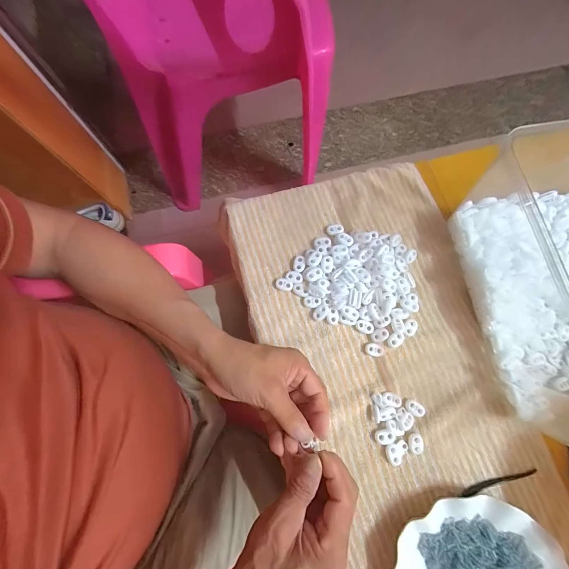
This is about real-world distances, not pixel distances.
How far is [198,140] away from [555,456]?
97.7cm

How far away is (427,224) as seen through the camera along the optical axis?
0.379 meters

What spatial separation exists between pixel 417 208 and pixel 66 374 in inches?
17.22

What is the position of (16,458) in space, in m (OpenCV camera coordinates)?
(-0.187, 0.122, 0.194)

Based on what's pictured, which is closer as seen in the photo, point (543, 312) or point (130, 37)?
point (543, 312)

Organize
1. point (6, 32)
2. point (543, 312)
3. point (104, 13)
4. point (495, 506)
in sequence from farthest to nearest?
point (6, 32), point (104, 13), point (543, 312), point (495, 506)

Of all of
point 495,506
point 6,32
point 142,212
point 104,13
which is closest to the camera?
point 495,506

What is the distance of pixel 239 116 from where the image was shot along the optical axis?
2.914 feet

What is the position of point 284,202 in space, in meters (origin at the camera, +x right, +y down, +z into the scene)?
(0.000, -0.114, 0.386)

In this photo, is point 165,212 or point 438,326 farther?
point 165,212

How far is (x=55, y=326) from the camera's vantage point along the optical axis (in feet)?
0.768

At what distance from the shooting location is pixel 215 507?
1.138ft

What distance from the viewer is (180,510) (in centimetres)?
34.1

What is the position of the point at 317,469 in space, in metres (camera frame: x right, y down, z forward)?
(0.030, 0.168, 0.253)

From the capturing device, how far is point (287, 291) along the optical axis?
35.5cm

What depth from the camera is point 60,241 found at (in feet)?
0.951

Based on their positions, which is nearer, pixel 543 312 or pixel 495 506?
pixel 495 506

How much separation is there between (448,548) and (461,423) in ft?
0.399

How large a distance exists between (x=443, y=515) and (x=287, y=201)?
1.315ft

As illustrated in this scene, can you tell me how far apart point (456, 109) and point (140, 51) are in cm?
108.6

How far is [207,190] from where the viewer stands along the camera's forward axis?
38.00 inches

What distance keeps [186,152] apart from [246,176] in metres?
0.206

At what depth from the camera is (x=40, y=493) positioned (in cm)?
19.9
